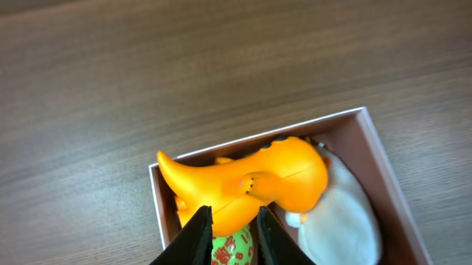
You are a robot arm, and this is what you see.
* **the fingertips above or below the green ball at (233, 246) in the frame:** Above.
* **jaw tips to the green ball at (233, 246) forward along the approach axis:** 0.068 m.
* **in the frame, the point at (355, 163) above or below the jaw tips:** Above.
